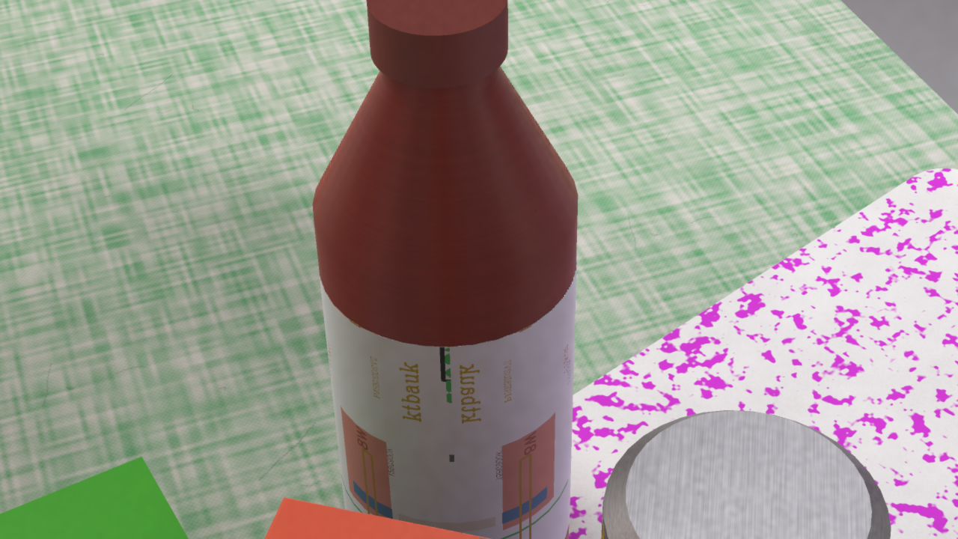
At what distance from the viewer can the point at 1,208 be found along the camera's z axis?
0.586 m

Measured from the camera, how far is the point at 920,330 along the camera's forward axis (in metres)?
0.529

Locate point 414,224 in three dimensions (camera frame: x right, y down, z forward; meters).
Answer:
(-0.014, -0.010, 0.357)

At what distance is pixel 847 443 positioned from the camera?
1.616 ft

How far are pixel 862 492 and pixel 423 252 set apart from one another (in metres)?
0.109

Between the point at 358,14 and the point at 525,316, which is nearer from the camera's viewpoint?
the point at 525,316

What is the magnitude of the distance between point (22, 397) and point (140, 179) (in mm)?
112

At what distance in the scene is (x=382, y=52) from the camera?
1.132 feet

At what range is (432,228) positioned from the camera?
1.170ft

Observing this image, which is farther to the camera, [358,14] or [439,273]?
[358,14]

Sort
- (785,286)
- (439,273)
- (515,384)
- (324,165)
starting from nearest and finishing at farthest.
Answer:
(439,273) < (515,384) < (785,286) < (324,165)

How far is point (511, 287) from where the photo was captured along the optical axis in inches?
14.37

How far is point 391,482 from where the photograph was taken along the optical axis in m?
0.408

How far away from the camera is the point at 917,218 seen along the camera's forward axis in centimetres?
57.2

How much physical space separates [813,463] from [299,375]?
242 millimetres

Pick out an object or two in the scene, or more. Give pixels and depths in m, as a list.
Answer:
- bottle [450, 284]: 0.360 m

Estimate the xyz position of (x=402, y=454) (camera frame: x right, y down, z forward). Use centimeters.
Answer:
(-1.9, 4.5, 39.9)
